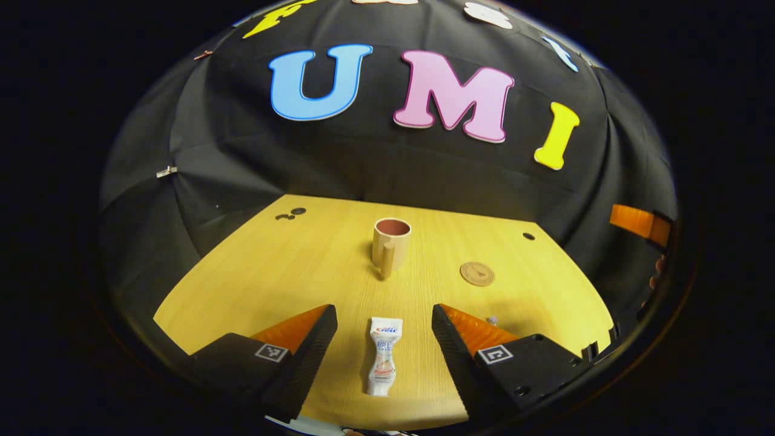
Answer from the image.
Using a camera frame where z increases straight out from the lens, is the z value of the white toothpaste tube larger than that of the beige cup?
Answer:
no
Relative to the white toothpaste tube, does the beige cup belong to the background or the foreground of the shot?
Answer:
the background
